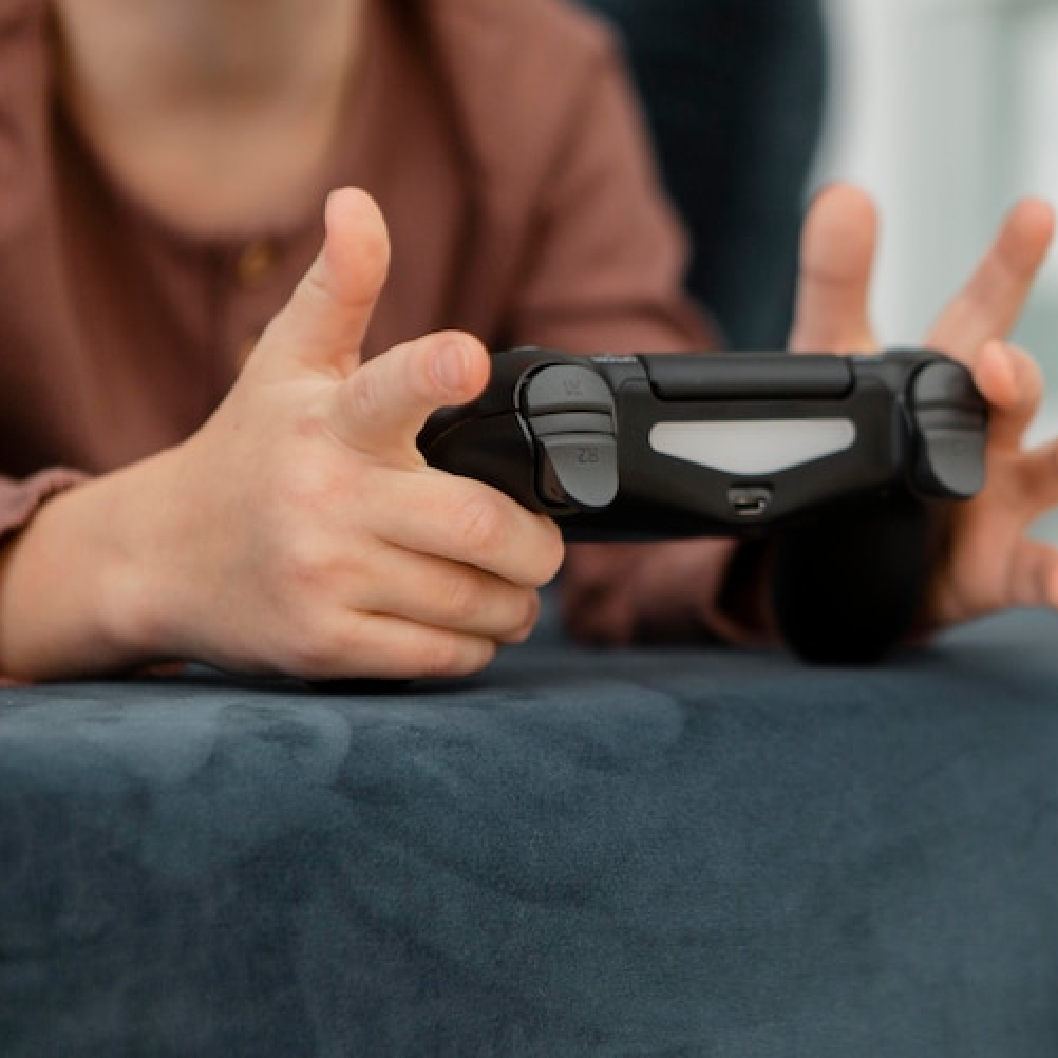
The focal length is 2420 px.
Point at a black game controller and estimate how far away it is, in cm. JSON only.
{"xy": [740, 463], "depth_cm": 62.9}
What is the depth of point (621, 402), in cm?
61.0
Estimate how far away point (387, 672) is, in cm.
62.5
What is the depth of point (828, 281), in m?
0.780
